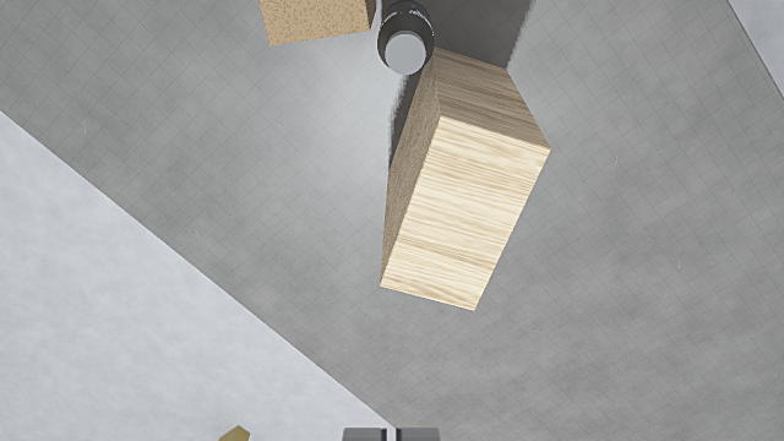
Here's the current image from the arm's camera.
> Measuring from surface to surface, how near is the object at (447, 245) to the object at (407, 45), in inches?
0.2
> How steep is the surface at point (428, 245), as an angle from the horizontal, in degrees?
0
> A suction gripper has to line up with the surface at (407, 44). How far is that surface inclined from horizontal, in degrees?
0
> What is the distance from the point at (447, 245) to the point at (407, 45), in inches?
5.9
